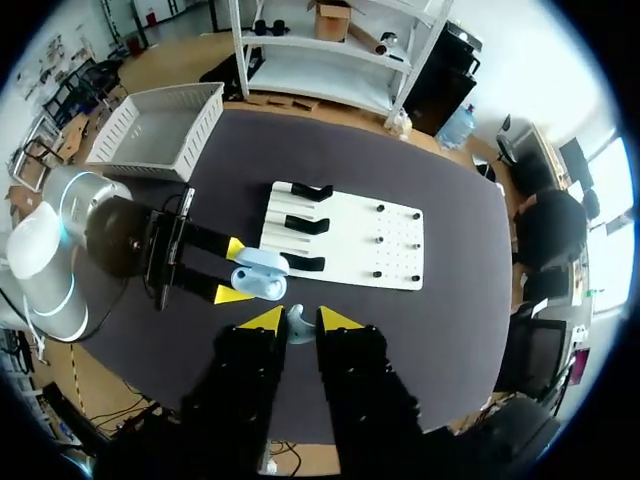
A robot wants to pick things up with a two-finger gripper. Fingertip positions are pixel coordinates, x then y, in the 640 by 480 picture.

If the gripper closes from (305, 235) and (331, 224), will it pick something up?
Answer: No

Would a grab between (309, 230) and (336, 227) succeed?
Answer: No

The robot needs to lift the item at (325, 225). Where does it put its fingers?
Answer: [[303, 240], [307, 215]]

